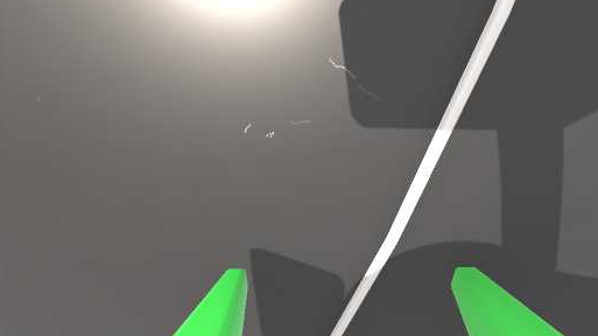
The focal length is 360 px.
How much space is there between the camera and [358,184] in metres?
0.105

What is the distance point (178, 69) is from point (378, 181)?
0.063 meters

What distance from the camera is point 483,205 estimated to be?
4.10 inches

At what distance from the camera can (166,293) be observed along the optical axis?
0.134 m

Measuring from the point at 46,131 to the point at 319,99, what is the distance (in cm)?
8.4

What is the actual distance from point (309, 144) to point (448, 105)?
37mm

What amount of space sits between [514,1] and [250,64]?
2.46 inches

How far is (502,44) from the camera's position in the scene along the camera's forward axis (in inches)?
3.36

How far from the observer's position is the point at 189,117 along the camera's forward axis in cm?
10.1

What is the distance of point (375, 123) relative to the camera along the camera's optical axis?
97mm

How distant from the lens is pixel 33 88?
0.335 ft

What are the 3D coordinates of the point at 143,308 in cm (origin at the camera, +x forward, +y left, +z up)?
(13.9, 6.1, -5.6)

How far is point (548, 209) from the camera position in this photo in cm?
10.2

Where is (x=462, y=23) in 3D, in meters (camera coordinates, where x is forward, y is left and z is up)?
(0.084, -0.038, 0.033)

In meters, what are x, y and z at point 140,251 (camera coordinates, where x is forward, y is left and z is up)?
(0.125, 0.056, -0.030)

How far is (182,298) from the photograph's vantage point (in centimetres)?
13.4
